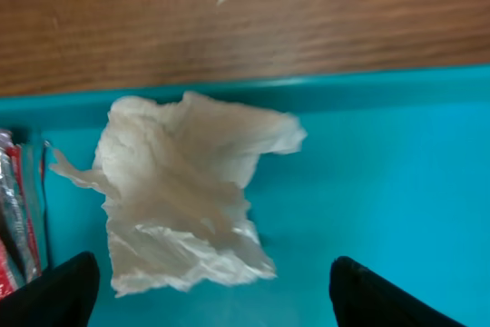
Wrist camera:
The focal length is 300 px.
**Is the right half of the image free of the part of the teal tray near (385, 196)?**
No.

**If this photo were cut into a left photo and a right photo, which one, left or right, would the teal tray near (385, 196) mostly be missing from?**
Left.

